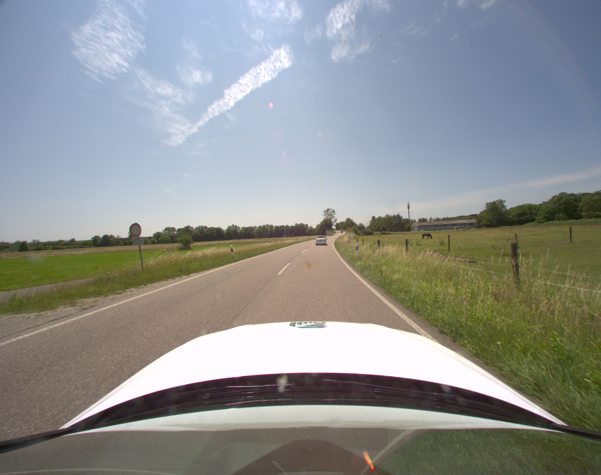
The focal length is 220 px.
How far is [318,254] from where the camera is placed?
713 inches

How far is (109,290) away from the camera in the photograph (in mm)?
7041

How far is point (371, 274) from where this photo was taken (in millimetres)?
8156

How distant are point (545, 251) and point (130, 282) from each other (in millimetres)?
24338

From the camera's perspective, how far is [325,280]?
25.4ft

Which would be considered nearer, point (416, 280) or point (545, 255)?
point (416, 280)

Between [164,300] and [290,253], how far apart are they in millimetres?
14086

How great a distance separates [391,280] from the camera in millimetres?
6352

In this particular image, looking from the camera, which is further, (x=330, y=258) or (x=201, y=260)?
(x=330, y=258)

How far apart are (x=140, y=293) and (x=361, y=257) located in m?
11.3

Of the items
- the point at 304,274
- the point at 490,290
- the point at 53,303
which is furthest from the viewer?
the point at 304,274

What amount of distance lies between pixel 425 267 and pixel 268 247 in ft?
69.3

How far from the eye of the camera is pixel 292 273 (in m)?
9.59

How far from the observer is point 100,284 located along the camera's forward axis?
25.7 ft

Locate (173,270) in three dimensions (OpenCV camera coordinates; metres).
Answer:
(-5.84, 1.49, 9.99)

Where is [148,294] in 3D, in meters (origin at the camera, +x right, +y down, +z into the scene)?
(-4.31, 1.59, 6.20)

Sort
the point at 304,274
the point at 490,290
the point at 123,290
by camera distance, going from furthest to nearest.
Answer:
the point at 304,274
the point at 123,290
the point at 490,290

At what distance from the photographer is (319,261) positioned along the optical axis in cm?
1371

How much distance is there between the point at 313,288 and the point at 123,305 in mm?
4734

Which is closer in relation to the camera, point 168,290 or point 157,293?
point 157,293

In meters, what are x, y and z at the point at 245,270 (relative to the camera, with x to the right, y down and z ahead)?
(-2.76, 1.57, 10.53)

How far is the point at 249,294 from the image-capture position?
20.2 ft

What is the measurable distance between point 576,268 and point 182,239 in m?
61.4
